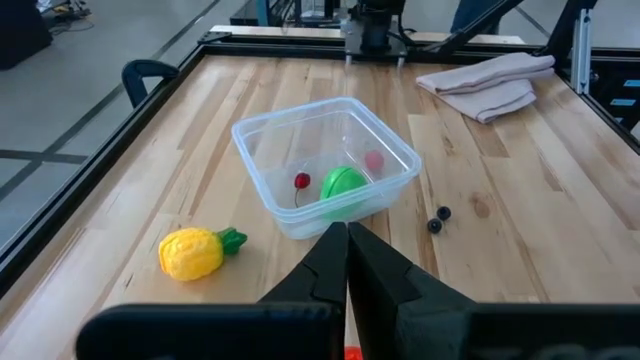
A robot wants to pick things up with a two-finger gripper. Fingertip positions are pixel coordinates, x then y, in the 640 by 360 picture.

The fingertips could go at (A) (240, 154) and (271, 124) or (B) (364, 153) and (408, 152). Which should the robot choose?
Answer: B

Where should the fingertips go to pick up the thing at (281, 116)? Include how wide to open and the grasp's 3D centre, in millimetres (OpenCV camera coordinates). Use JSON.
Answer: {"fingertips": [[235, 177], [261, 170]], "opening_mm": 29, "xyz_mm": [-80, -10, 356]}

